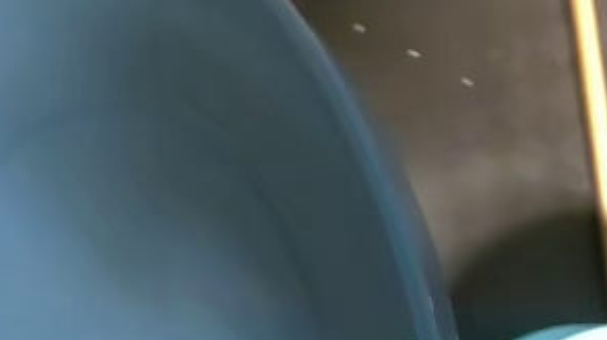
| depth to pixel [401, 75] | 7.9 inches |
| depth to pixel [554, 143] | 7.9 inches |
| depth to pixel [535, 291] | 7.9 inches |
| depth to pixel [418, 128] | 7.9 inches |
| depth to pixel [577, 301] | 7.9 inches |
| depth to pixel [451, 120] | 7.9 inches |
